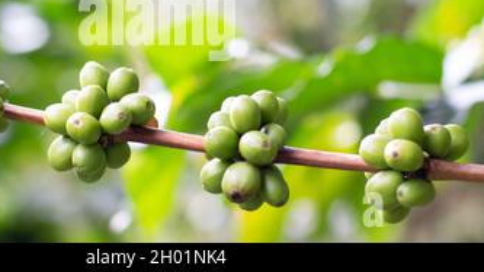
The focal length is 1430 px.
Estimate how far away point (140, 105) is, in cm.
46.7
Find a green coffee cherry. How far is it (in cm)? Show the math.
Pixel: (242, 182)
Opposite edges: (227, 198), (253, 166)
Apparent span = sqrt((253 - 227)**2 + (198 - 166)**2) = 41 px
True span ~ 1.3 cm
Depth = focal length * true span / apparent span = 1430 * 1.3 / 41 = 45.3 cm
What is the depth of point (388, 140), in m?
0.46
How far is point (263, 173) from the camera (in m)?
0.46
